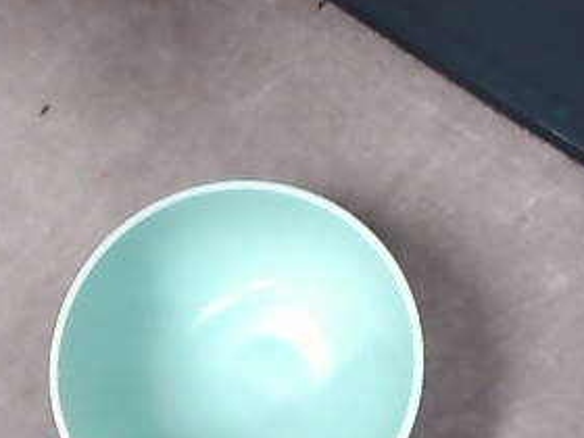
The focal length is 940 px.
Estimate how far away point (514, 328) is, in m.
0.327
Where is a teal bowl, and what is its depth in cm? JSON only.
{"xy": [236, 357], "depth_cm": 34.6}
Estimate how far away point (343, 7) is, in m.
0.372
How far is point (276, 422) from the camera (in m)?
0.333
